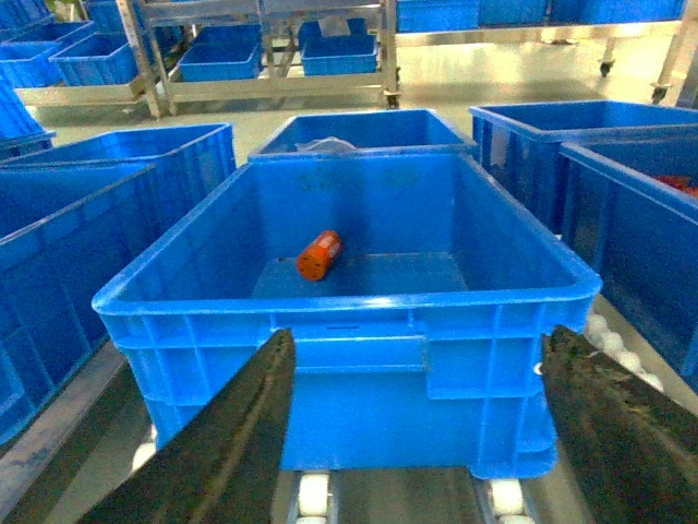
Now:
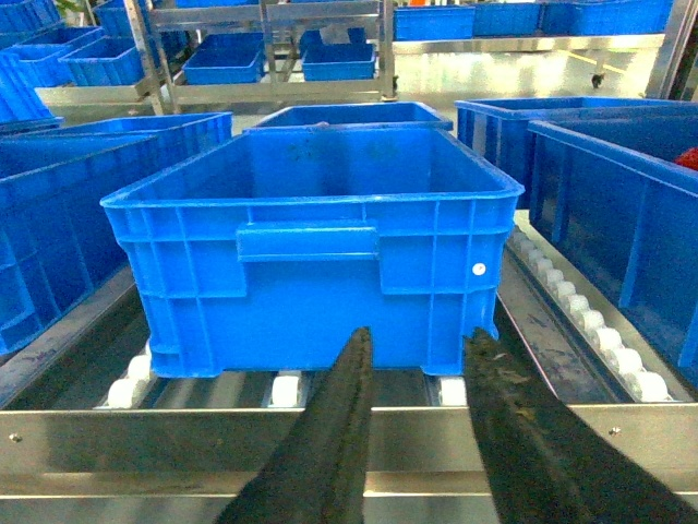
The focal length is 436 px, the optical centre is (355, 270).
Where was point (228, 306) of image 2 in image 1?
hidden
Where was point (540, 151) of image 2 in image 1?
[574, 177]
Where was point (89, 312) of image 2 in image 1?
[87, 391]
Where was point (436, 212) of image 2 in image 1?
[498, 315]
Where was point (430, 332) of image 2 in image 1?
[481, 436]
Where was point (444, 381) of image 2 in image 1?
[495, 483]
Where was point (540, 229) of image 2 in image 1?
hidden
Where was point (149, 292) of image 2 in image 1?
[155, 397]
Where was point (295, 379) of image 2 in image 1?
[323, 480]
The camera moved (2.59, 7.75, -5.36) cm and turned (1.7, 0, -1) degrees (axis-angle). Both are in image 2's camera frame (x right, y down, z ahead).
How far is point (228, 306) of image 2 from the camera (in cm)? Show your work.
Match in image 1: hidden, so can't triangulate
Estimated depth ≈ 35.2 cm
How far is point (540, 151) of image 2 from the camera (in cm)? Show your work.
Match in image 1: (574, 177)
Lens distortion: small
With the camera's turn undone = (574, 177) rotated by (-1.7, 0, 1) degrees = (574, 194)
Disparity in y = 194 - 151 = 43 px
Pixels from centre = 194 - 270 = -76 px
Depth = (focal length × move down - pixels from centre × move ahead) / disparity = (436 × 7.75 - (-76) × (-5.36)) / 43 = (3379 - 407.36) / 43 = 2971.64 / 43 = 69.1 cm
